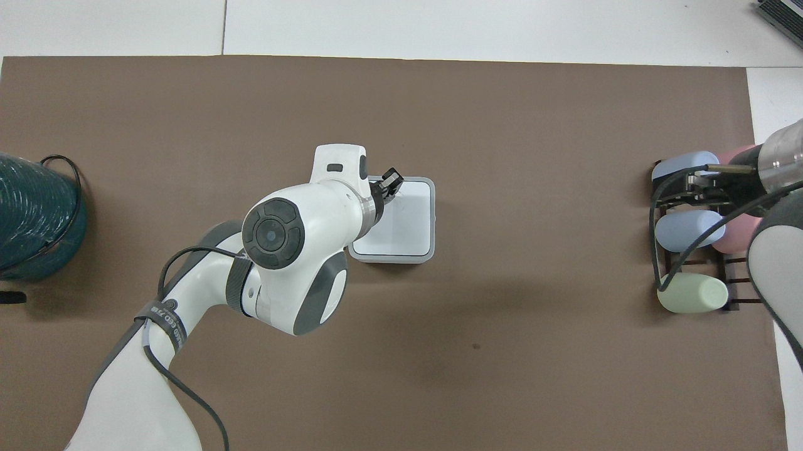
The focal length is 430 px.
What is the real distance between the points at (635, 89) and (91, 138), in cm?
116.0
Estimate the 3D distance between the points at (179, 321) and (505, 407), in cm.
62.9
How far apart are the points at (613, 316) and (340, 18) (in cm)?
85.1
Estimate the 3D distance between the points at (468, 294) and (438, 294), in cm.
6.2
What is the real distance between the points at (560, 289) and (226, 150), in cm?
74.3
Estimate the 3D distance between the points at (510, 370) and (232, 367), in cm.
54.4
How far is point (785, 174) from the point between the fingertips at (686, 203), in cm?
19.8
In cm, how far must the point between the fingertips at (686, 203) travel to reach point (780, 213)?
29.7
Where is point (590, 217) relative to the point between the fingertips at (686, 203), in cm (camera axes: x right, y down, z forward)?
0.7, 1.3, 31.3
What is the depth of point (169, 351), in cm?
45.2
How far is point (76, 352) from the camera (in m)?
0.829
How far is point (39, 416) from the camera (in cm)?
81.6
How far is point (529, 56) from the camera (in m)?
0.940
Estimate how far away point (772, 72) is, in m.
0.935
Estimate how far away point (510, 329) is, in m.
0.853
